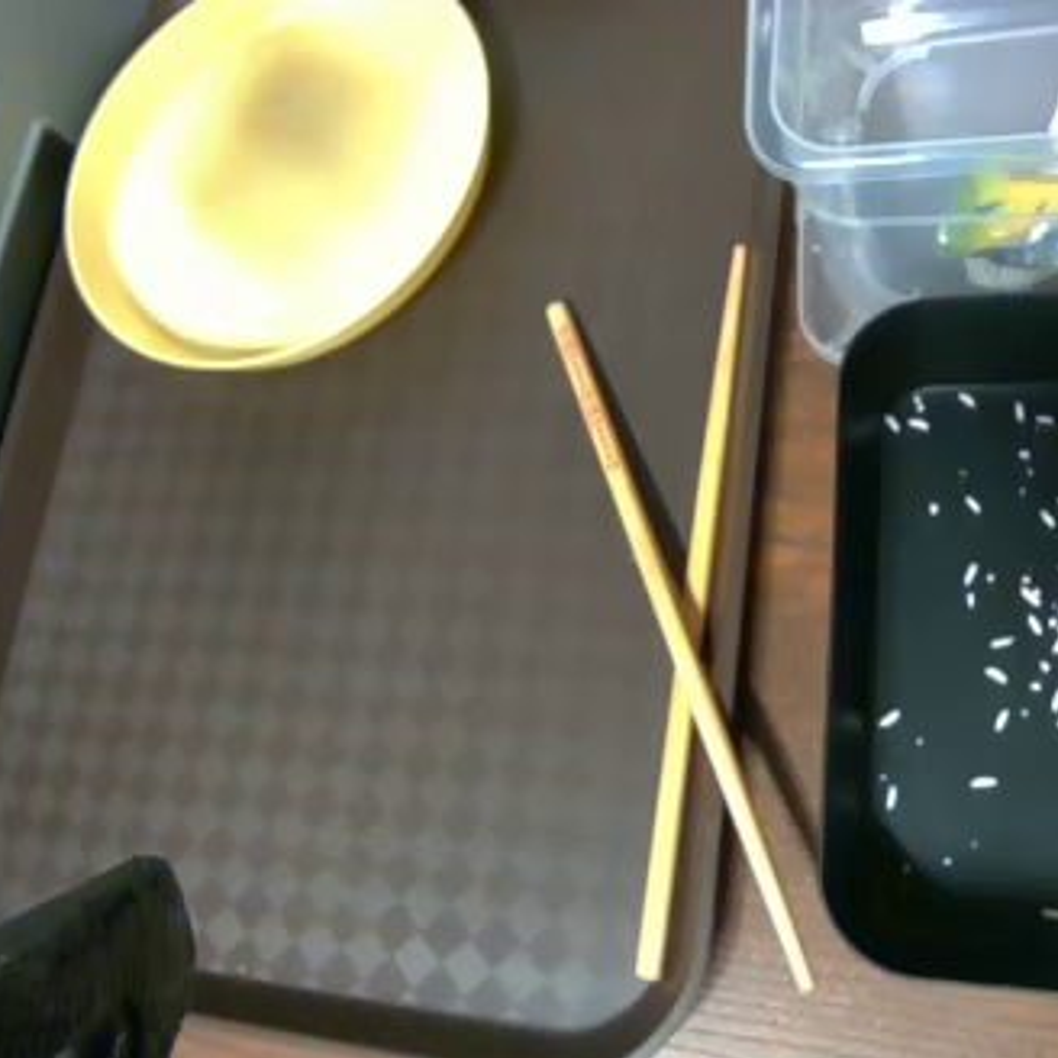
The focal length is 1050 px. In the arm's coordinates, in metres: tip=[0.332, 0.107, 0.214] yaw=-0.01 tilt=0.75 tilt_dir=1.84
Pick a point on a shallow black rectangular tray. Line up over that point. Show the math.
Shallow black rectangular tray: pixel (962, 859)
Where the gripper would land: (882, 914)
Gap right in the picture: about 0.023 m
Gap up in the picture: about 0.015 m
Picture right, in the arm's axes = (cos(yaw), sin(yaw)) = (cos(-0.01), sin(-0.01)) = (1.000, -0.010)
Picture up, in the arm's axes = (-sin(yaw), cos(yaw)) = (0.010, 1.000)
Move = gap right * picture right + gap up * picture up = 0.023 * (1.000, -0.010) + 0.015 * (0.010, 1.000) = (0.023, 0.015) m
Goal = tip + move = (0.332, 0.107) + (0.023, 0.015) = (0.355, 0.122) m
Length of the move = sqrt(0.023^2 + 0.015^2) = 0.027 m
Lined up already (within 0.02 m)? 0.027 >= 0.02, so no
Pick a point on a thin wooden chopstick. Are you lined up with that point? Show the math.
Thin wooden chopstick: pixel (659, 585)
Where the gripper would land: (882, 914)
Gap right in the picture: about -0.065 m
Gap up in the picture: about 0.098 m
Picture right, in the arm's axes = (cos(yaw), sin(yaw)) = (cos(-0.01), sin(-0.01)) = (1.000, -0.010)
Picture up, in the arm's axes = (-sin(yaw), cos(yaw)) = (0.010, 1.000)
Move = gap right * picture right + gap up * picture up = -0.065 * (1.000, -0.010) + 0.098 * (0.010, 1.000) = (-0.064, 0.099) m
Goal = tip + move = (0.332, 0.107) + (-0.064, 0.099) = (0.268, 0.206) m
Length of the move = sqrt((-0.064)^2 + 0.099^2) = 0.118 m
Lined up (within 0.02 m)? 0.118 >= 0.02, so no
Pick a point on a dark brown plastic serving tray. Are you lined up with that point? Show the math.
Dark brown plastic serving tray: pixel (308, 672)
Where the gripper would land: (882, 914)
Gap right in the picture: about -0.194 m
Gap up in the picture: about 0.077 m
Picture right, in the arm's axes = (cos(yaw), sin(yaw)) = (cos(-0.01), sin(-0.01)) = (1.000, -0.010)
Picture up, in the arm's axes = (-sin(yaw), cos(yaw)) = (0.010, 1.000)
Move = gap right * picture right + gap up * picture up = -0.194 * (1.000, -0.010) + 0.077 * (0.010, 1.000) = (-0.193, 0.079) m
Goal = tip + move = (0.332, 0.107) + (-0.193, 0.079) = (0.139, 0.186) m
Length of the move = sqrt((-0.193)^2 + 0.079^2) = 0.209 m
Lined up (within 0.02 m)? 0.209 >= 0.02, so no
